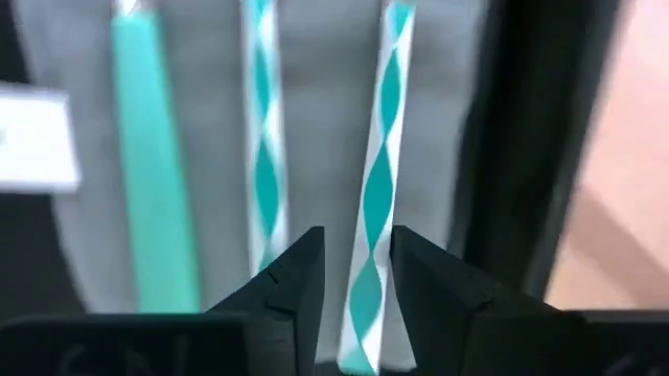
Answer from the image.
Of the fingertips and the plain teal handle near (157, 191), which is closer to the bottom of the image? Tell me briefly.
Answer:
The fingertips are nearer the bottom of the image than the plain teal handle near (157, 191).
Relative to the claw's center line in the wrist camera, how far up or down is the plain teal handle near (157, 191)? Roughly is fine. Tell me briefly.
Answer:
Roughly 0.02m up.
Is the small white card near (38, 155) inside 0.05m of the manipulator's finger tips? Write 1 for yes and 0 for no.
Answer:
0
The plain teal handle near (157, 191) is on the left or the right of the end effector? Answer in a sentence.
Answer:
That's left.
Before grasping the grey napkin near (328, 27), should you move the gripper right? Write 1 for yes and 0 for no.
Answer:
0
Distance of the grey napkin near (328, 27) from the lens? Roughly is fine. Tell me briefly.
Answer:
Approximately 0.09m.
